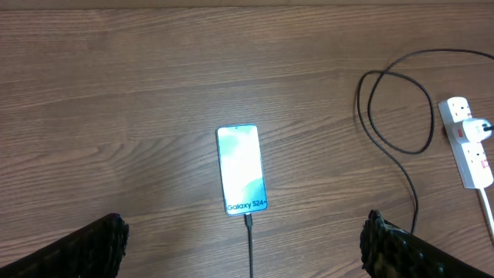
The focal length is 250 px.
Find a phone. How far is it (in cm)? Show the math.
Pixel: (239, 149)
Endpoints: (235, 125), (247, 213)
Apparent span = √((247 - 235)² + (213 - 125)²) = 89 px
True span ≈ 15.8 cm
Depth = focal length · true span / apparent span = 250 · 15.8 / 89 = 44.4 cm
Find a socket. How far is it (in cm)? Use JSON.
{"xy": [468, 153], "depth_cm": 54.9}
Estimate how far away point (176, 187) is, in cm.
43.2
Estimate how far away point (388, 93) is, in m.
0.562
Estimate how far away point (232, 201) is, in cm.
44.1
